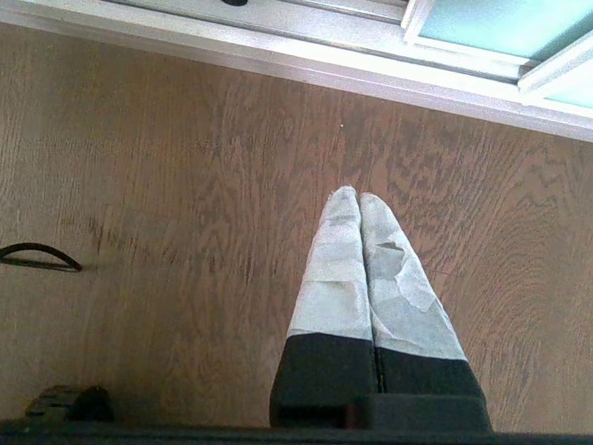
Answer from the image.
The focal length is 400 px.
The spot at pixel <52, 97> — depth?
about 22.1 in
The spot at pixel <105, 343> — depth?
about 22.8 in
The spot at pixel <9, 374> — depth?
about 23.3 in
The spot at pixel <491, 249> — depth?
about 21.0 in
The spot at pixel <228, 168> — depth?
about 21.7 in
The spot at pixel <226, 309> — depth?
about 22.2 in
